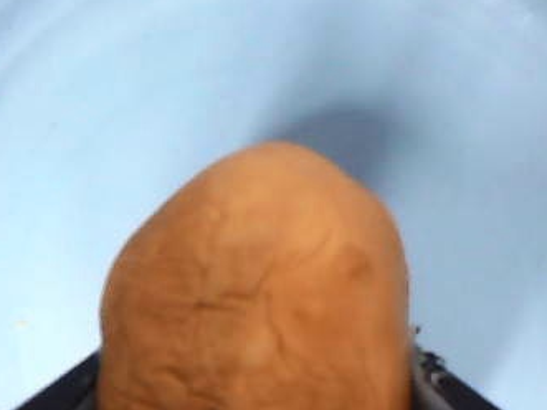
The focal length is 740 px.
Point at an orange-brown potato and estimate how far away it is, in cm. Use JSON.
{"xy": [255, 389], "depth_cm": 9.1}
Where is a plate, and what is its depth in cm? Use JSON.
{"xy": [402, 4], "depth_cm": 15.5}
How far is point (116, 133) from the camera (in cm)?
16.5
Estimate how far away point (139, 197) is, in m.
0.166
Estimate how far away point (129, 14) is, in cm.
16.0
